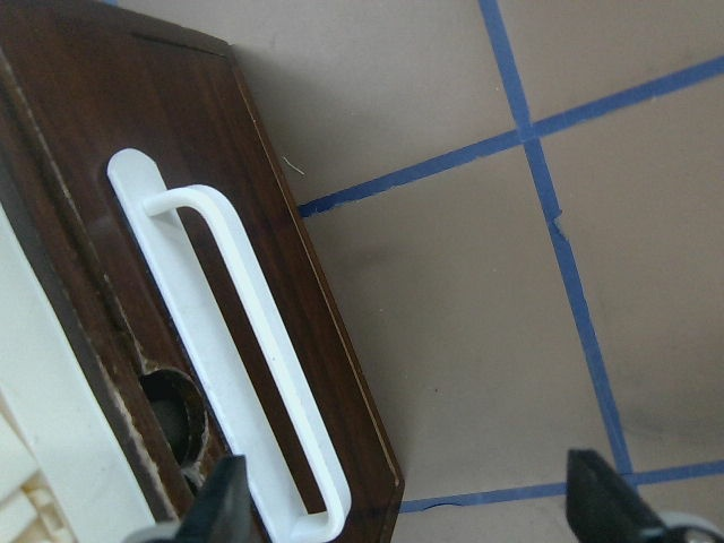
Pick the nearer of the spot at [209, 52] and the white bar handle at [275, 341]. white bar handle at [275, 341]
